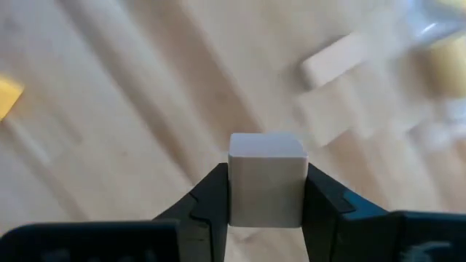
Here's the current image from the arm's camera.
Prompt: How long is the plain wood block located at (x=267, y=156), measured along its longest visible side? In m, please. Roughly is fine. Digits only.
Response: 0.04

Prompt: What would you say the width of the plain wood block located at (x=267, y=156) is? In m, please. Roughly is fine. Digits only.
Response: 0.03

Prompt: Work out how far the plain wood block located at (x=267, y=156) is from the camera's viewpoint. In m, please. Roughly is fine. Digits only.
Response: 0.08

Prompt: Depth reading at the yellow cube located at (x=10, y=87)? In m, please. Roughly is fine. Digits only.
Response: 0.19

